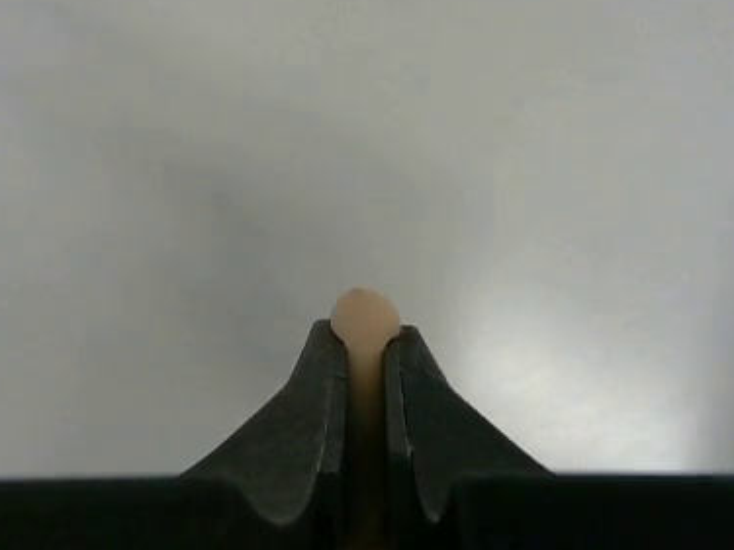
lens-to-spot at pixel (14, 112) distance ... 0.307 meters
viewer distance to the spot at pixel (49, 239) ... 0.304 meters
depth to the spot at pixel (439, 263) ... 0.295 meters
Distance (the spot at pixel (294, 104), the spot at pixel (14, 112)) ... 0.113 meters
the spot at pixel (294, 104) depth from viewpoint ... 0.302 meters
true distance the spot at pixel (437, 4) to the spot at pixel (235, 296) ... 0.140 meters
